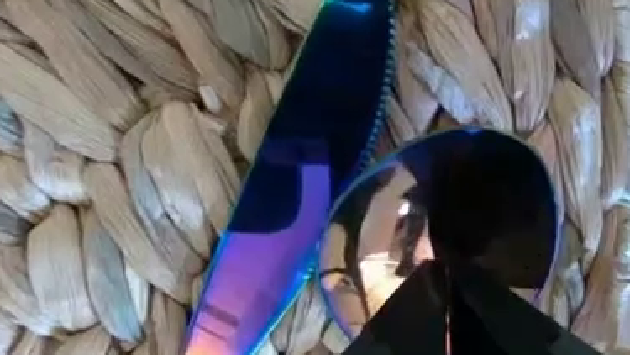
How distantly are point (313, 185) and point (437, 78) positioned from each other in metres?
0.03

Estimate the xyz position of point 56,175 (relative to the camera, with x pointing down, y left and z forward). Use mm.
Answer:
(0, 52, 120)

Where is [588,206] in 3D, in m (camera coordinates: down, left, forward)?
(0.006, -0.057, 0.108)

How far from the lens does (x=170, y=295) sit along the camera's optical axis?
127 mm

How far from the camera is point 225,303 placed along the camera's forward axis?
12.1 cm

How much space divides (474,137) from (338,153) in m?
0.03

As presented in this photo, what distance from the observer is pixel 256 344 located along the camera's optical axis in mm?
123

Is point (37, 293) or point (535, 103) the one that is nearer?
point (535, 103)

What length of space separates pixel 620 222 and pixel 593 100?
0.03m

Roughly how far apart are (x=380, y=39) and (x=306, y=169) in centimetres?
2.8

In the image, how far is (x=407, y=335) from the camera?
2.75 inches

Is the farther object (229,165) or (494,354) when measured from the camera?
(229,165)

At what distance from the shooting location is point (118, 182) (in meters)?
0.12

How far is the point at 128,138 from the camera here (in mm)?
116

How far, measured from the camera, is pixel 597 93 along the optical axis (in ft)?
0.33

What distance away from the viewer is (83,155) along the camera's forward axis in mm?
119

